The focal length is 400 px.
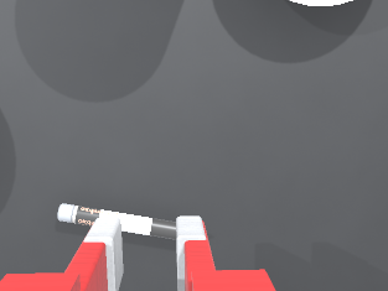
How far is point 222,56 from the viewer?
224 millimetres

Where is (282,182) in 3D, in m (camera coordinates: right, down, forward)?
(0.051, 0.022, 0.238)

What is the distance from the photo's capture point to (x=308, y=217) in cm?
24.2

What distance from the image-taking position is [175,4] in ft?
0.715

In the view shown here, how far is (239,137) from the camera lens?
232 millimetres

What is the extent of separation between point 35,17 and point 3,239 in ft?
0.418

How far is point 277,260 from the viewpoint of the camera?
0.804 ft

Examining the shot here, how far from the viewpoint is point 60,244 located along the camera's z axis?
23.4 cm

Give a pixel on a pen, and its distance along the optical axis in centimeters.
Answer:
(128, 220), 22.5 centimeters

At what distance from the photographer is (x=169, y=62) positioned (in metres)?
0.222

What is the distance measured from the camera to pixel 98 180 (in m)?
0.229

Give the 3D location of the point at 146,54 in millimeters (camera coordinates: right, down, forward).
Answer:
(-26, -49, 221)
